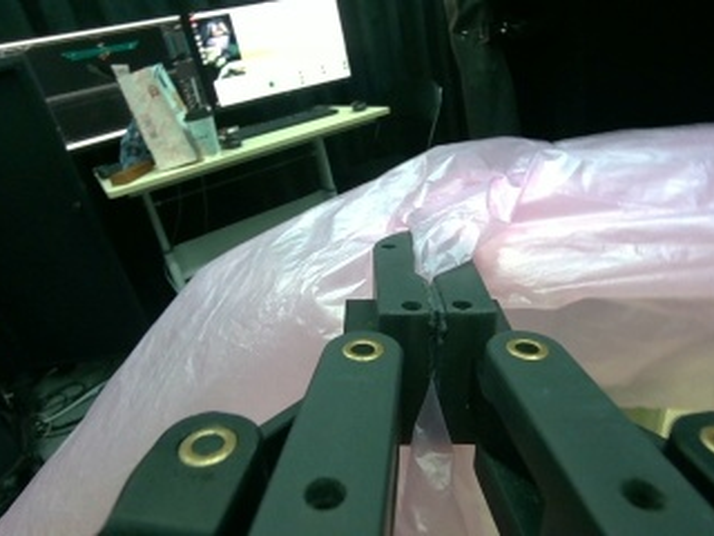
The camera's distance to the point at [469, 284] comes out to nine centimetres.
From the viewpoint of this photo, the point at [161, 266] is one hundred ninety-five centimetres away.
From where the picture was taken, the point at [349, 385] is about seven centimetres away.
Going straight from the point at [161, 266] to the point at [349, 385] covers two hundred four centimetres.
